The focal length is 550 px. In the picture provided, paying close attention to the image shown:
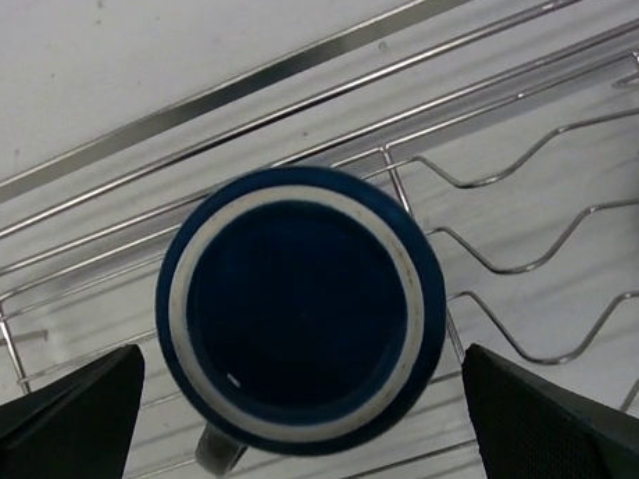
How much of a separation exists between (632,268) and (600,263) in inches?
0.56

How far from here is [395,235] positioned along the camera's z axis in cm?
14.4

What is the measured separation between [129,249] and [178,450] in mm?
103

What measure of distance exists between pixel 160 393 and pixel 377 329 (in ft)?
0.525

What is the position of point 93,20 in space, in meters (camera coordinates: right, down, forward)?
(-0.113, -0.110, 0.277)

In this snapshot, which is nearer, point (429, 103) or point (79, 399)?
point (79, 399)

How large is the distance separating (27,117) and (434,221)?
0.690 ft

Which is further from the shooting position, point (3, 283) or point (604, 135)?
point (3, 283)

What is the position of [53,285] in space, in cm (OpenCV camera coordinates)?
(-13.5, 2.3, 27.1)

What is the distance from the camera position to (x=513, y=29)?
0.853 ft

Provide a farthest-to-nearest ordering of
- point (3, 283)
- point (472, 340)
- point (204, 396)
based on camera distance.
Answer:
point (3, 283)
point (472, 340)
point (204, 396)

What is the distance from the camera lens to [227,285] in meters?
0.150

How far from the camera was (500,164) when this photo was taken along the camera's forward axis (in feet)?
0.841

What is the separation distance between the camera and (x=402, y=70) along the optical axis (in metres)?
0.258

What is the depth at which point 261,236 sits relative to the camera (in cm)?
14.9

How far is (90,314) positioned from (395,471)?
0.168 metres

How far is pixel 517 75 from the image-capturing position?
25.8 cm

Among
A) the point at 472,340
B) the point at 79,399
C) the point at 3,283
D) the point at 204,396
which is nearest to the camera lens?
the point at 79,399

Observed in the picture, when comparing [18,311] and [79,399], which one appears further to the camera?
[18,311]

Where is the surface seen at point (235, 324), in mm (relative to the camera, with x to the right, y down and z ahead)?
(-23, 24, 150)

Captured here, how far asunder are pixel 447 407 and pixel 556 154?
126 mm

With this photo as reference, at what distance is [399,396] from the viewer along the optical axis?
14.4 centimetres

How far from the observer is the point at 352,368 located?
0.146m
